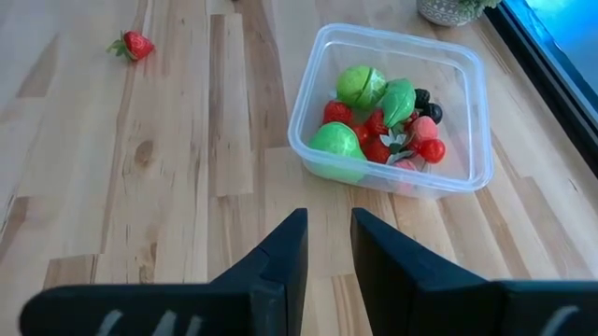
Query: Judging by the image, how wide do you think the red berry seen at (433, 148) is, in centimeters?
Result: Somewhere near 2.6 centimeters.
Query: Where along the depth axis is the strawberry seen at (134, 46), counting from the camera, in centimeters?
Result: It's about 35.0 centimeters away.
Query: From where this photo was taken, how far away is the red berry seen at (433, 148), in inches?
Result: The depth is 12.0 inches.
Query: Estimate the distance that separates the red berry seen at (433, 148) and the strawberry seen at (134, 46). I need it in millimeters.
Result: Around 351 millimeters, point to point.
